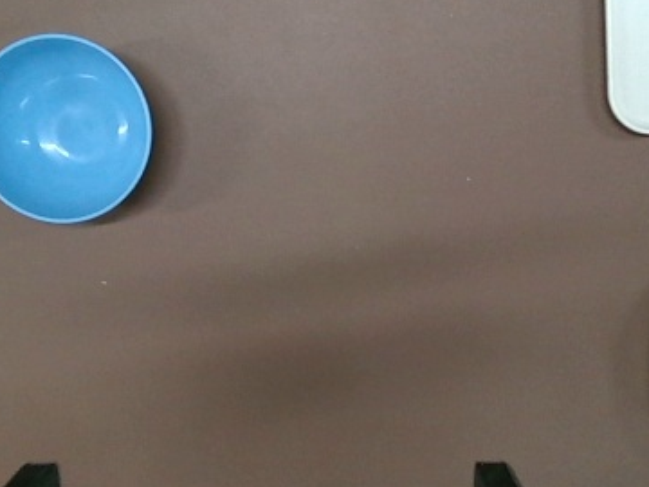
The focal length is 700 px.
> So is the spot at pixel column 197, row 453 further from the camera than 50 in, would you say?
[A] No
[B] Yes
A
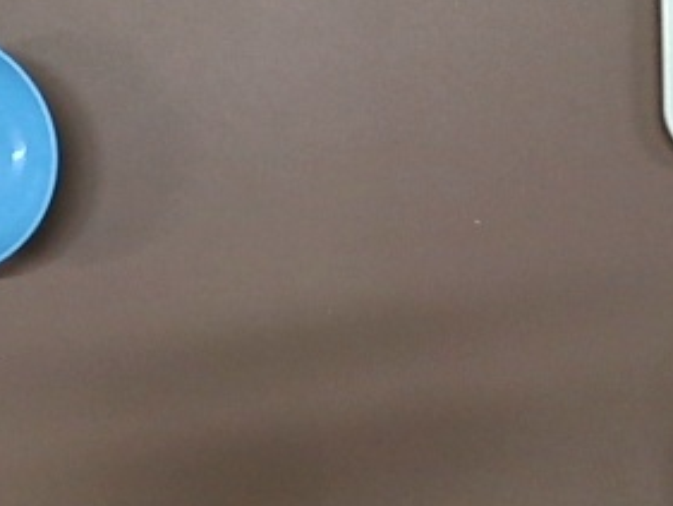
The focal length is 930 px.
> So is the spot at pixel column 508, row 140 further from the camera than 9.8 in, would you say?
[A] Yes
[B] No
A
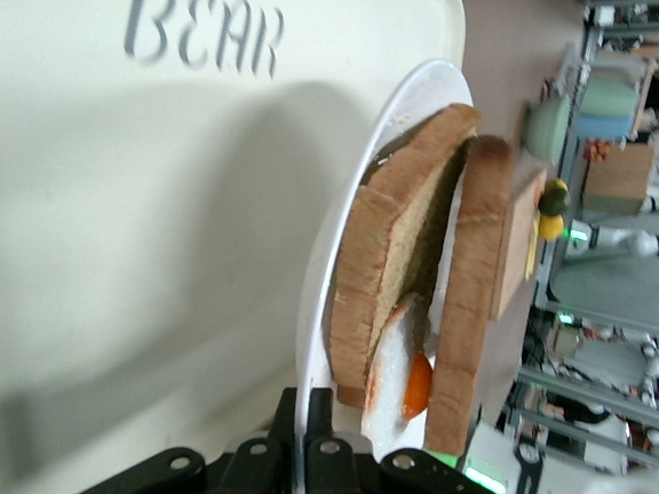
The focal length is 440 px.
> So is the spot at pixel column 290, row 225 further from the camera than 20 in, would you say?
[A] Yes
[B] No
B
